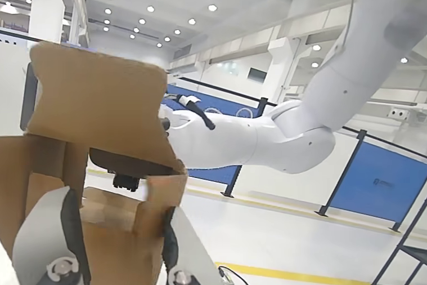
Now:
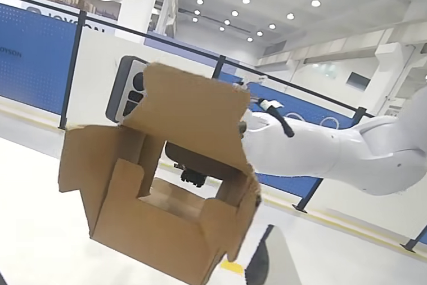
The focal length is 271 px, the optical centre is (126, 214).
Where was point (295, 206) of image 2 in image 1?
[223, 193]
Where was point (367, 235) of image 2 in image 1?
[287, 209]
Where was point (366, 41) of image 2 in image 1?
[259, 38]
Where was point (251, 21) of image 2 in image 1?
[157, 28]
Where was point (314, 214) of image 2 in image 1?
[240, 198]
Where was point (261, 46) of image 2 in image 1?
[170, 51]
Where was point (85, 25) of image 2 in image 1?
out of view
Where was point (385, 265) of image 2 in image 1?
[306, 232]
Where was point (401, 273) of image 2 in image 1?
[320, 236]
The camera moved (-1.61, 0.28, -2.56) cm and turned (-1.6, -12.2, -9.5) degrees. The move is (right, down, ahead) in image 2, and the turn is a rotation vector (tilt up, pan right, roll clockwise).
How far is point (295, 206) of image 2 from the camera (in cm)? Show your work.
Same point in image 1: (223, 193)
Lens distortion: small
With the camera's turn undone = (223, 193) rotated by (1.6, 12.2, 9.5) degrees = (298, 206)
Shift in x = 298 - 295 = 3 px, too small to triangulate
Estimated depth ~ 308.8 cm
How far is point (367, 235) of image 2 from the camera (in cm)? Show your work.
Same point in image 1: (287, 209)
Lens distortion: too large to triangulate
Estimated depth ~ 292.4 cm
